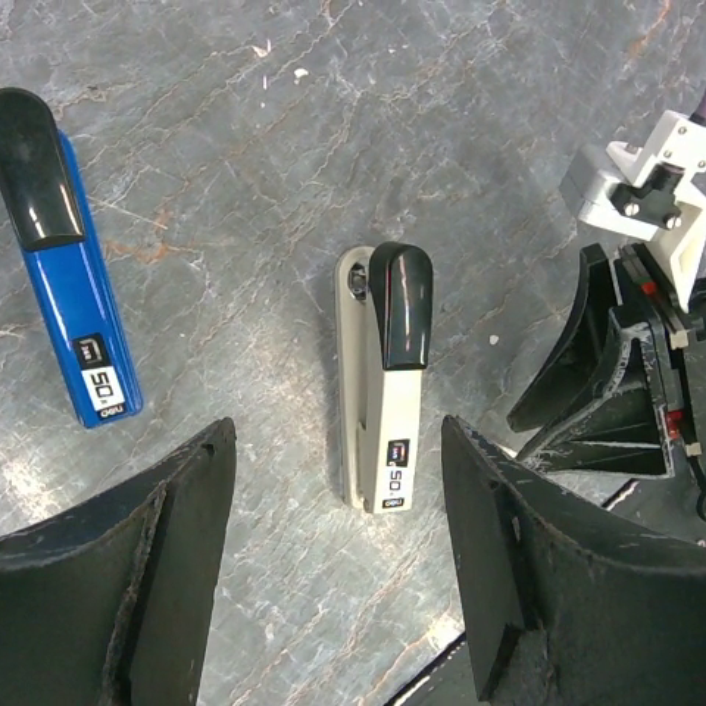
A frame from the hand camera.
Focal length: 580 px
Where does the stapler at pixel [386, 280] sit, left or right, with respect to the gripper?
right
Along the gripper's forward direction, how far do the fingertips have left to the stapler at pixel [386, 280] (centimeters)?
13.3 cm
